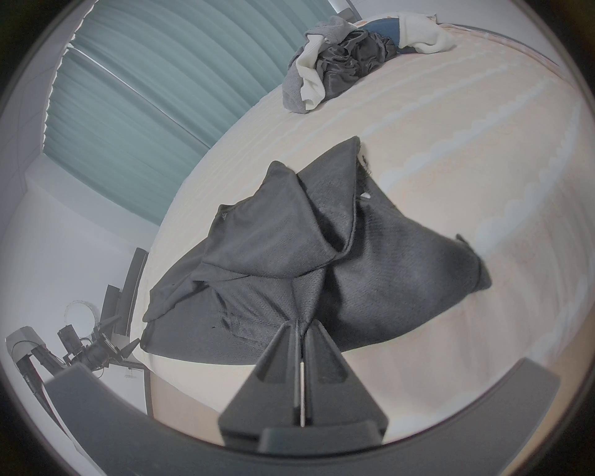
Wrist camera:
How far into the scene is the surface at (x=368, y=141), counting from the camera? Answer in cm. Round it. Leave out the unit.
14

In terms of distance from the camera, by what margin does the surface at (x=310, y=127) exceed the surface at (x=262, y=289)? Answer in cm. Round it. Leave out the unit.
10

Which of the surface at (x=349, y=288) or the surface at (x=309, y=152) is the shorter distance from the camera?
surface at (x=349, y=288)

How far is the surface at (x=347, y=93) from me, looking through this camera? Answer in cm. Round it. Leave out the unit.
22

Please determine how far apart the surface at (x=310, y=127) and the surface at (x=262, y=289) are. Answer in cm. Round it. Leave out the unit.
25

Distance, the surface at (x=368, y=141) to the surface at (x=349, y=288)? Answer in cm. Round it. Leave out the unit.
14

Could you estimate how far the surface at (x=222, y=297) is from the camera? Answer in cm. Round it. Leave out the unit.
16

